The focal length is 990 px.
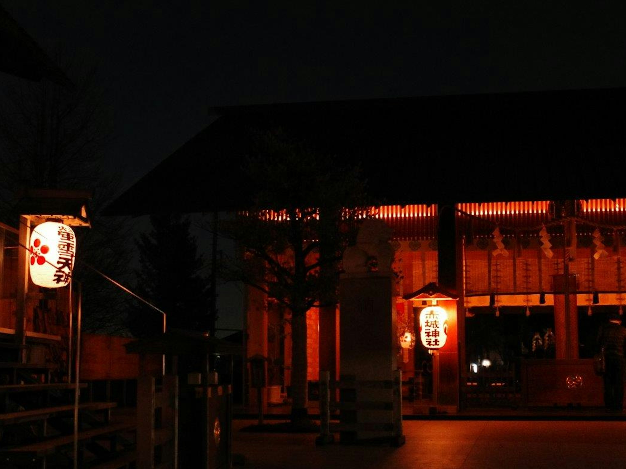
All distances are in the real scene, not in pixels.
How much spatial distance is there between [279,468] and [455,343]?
10047 millimetres

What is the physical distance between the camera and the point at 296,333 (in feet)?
55.2

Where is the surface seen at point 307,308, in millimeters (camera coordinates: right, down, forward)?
(-89, 1270, 16857)

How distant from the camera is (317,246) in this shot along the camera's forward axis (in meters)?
16.9

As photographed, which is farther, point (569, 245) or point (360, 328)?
point (569, 245)

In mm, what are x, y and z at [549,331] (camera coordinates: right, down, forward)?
(6652, 2734, 27790)

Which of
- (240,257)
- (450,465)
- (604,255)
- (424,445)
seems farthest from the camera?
(604,255)

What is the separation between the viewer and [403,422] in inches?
710

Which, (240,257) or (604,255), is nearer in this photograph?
(240,257)

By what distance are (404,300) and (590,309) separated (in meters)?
4.16

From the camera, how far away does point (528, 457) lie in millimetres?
11559

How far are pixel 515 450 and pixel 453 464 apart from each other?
5.88ft

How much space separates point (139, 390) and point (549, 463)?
5315mm

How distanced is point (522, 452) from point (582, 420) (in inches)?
239

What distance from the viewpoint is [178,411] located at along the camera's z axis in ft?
28.2

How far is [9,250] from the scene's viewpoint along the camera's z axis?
442 inches

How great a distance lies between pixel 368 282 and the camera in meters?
14.1

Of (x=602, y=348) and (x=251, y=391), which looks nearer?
(x=602, y=348)

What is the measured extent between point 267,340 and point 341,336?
8.86 m

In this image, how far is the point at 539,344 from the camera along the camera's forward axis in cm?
2798

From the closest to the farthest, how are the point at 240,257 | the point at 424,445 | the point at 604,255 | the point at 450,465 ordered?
the point at 450,465, the point at 424,445, the point at 240,257, the point at 604,255

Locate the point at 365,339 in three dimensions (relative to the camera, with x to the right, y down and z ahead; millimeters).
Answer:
(738, 1483, 13964)

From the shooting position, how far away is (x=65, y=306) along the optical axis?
1315cm
